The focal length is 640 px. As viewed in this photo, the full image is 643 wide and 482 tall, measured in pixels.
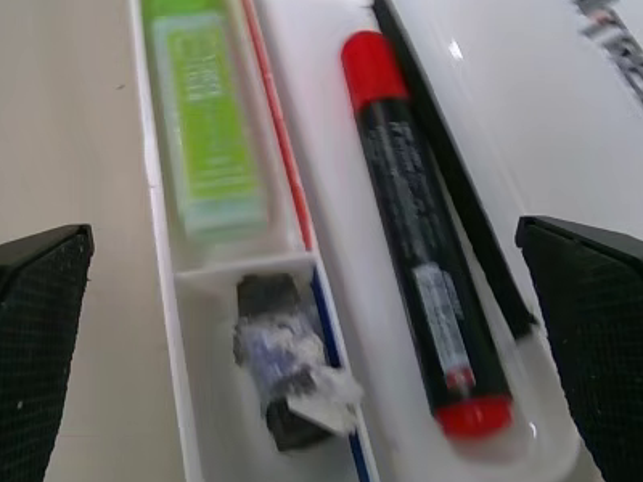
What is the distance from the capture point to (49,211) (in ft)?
0.620

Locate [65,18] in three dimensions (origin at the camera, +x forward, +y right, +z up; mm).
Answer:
(231, -98, 86)

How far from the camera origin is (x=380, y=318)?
7.16 inches

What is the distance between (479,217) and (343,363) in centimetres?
5.9

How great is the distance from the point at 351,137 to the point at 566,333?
0.132 m

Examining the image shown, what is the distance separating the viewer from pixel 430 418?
6.65 inches

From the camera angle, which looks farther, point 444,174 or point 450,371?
point 444,174

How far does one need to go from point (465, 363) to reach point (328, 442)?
0.128 ft

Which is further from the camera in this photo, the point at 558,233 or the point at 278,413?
the point at 278,413

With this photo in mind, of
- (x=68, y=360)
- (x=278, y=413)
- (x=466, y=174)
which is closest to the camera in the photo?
(x=68, y=360)

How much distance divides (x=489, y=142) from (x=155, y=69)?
111 mm

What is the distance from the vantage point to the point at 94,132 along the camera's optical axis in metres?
0.206

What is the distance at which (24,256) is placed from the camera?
3.05 inches

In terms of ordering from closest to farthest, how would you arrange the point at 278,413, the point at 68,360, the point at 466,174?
the point at 68,360 → the point at 278,413 → the point at 466,174

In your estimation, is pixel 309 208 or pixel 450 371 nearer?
pixel 450 371

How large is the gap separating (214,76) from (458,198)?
84mm

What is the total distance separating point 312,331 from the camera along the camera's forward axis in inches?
6.31

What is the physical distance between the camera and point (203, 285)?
178 millimetres

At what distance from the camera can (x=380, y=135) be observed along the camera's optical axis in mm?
189

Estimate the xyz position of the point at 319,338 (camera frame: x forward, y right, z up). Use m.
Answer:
(0.169, -0.001, -0.025)

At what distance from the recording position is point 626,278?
3.12 inches

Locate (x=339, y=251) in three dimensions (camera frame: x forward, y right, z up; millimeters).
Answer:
(192, 5, -3)

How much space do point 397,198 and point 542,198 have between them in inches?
1.53
